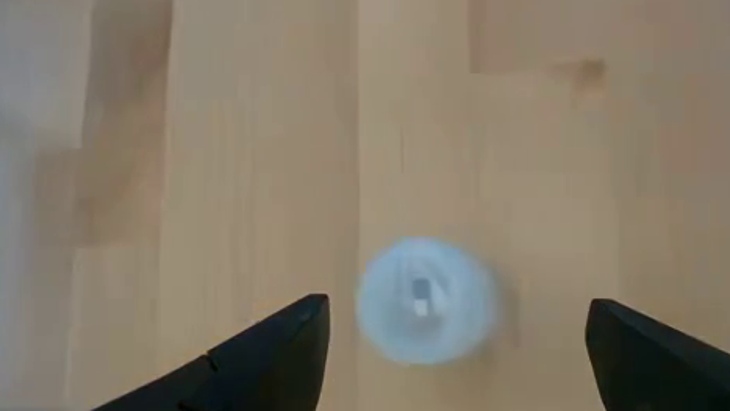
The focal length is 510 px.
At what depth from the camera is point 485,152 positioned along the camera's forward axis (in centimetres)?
18.9

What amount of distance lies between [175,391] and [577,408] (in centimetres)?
14.1

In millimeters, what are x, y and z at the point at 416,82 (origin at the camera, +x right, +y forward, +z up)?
(21, 205, 49)

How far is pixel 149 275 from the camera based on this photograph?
232mm

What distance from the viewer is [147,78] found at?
10.03 inches

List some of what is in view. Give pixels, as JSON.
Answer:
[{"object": "white-capped bottle", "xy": [429, 303]}]

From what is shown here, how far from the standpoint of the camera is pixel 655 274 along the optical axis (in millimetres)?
160

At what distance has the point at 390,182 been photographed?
0.20 metres

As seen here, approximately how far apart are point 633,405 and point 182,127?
0.714 ft

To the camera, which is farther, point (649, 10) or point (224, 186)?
point (224, 186)

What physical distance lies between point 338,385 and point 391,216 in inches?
2.67

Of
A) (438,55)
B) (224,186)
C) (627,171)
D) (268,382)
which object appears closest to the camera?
(268,382)

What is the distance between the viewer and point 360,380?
0.19 m

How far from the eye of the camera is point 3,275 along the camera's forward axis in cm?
26.2

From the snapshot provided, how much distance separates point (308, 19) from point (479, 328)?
5.95 inches

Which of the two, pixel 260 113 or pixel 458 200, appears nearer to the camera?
pixel 458 200

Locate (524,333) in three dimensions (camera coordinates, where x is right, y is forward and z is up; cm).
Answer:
(5.6, 17.1, -4.5)

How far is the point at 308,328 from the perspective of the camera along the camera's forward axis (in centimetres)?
9.0
